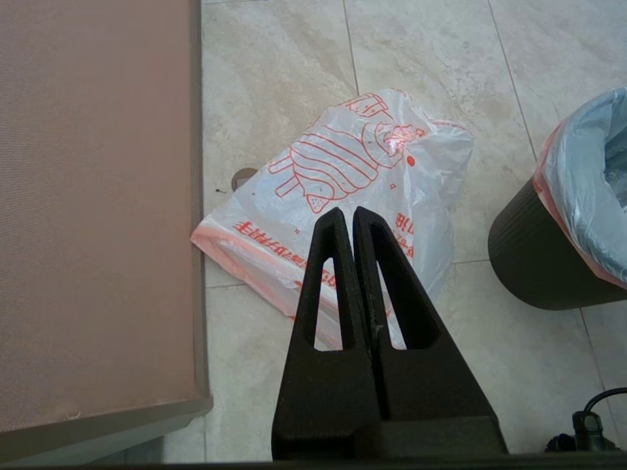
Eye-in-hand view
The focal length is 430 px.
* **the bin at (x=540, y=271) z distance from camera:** 61.3 cm
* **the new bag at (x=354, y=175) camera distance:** 68.1 cm
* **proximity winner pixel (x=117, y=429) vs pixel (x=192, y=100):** Pixel (x=117, y=429)
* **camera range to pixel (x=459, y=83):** 93.3 cm
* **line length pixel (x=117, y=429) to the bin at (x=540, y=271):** 57.5 cm
